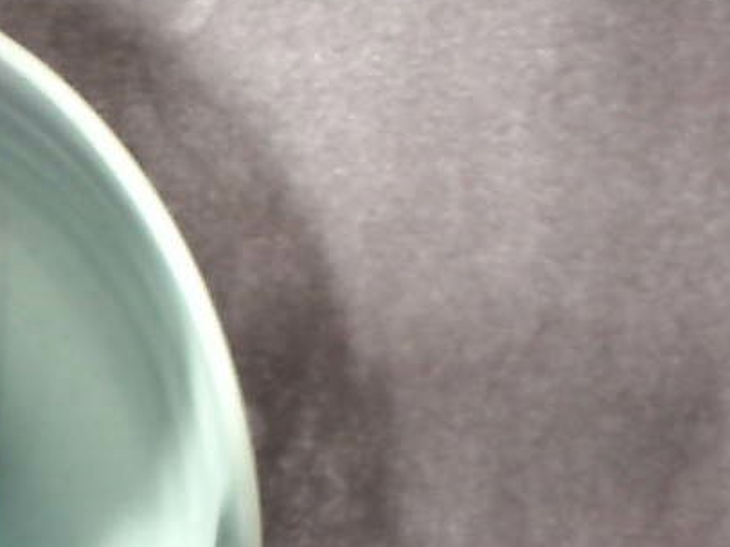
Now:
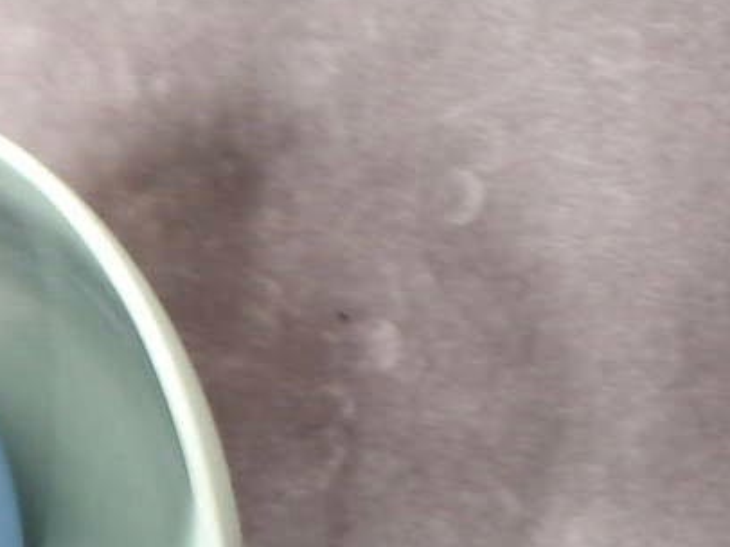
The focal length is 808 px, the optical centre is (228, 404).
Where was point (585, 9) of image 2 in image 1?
out of view
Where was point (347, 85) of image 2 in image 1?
out of view
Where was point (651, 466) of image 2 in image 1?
[402, 362]
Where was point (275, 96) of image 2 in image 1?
out of view
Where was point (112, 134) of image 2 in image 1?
out of view
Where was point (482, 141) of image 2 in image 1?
out of view
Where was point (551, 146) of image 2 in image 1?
out of view
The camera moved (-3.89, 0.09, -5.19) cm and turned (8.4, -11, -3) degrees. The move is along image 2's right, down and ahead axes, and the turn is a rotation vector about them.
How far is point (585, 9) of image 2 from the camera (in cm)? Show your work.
Same point in image 1: out of view, so can't triangulate
Depth ~ 20.6 cm
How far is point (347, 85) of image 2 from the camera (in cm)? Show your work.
Same point in image 1: out of view, so can't triangulate
Depth ~ 23.5 cm
